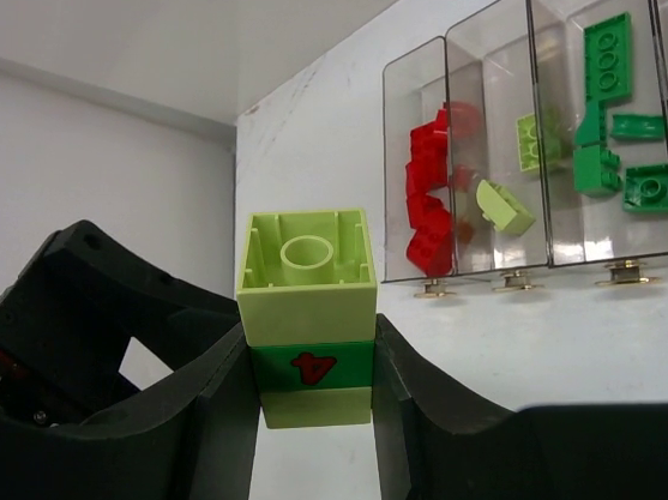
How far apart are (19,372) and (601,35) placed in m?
0.432

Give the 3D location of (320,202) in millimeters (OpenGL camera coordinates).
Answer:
(-18, 64, -638)

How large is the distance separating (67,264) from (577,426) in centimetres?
19.1

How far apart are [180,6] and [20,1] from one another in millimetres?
180

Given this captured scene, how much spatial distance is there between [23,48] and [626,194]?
0.734 metres

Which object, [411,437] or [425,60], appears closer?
[411,437]

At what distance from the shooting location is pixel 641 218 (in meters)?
0.345

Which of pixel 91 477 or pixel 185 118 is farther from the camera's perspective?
pixel 185 118

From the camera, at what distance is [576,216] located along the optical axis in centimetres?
37.9

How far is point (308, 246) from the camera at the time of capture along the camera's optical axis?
12.7 centimetres

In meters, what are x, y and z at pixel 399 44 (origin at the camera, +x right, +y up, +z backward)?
(0.077, 0.240, -0.559)

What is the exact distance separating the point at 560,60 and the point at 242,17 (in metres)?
0.379

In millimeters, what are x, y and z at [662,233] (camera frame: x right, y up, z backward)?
(234, 12, -333)

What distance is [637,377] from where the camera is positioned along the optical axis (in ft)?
1.101

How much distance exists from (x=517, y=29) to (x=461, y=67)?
0.208 feet

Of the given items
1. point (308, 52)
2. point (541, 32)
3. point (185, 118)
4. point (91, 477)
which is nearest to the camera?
point (91, 477)

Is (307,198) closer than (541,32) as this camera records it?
No

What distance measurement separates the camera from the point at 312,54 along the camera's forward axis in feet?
2.209

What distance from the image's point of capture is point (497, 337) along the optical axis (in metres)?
0.423

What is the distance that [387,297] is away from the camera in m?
0.527

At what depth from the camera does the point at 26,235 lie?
2.218ft

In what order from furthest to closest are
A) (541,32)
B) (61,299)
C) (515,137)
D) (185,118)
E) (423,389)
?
(185,118) > (515,137) > (541,32) > (61,299) > (423,389)

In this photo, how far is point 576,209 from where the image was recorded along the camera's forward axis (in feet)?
1.248
